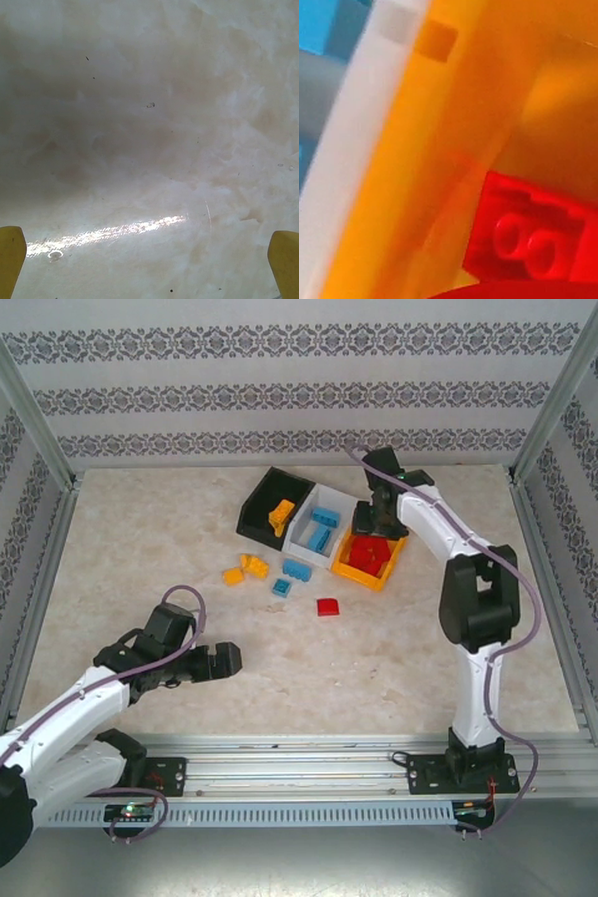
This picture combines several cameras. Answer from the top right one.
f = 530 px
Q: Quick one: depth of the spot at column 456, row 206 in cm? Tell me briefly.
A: Looking through the camera, the spot at column 456, row 206 is about 14.7 centimeters away.
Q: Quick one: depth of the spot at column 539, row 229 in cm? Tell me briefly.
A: Looking through the camera, the spot at column 539, row 229 is about 14.5 centimeters away.
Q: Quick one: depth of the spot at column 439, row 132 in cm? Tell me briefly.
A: Looking through the camera, the spot at column 439, row 132 is about 10.8 centimeters away.
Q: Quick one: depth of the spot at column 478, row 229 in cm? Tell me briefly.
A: Looking through the camera, the spot at column 478, row 229 is about 15.7 centimeters away.
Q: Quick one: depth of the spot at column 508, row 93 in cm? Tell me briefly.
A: Looking through the camera, the spot at column 508, row 93 is about 14.8 centimeters away.
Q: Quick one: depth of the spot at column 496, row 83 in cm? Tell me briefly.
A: Looking through the camera, the spot at column 496, row 83 is about 13.2 centimeters away.
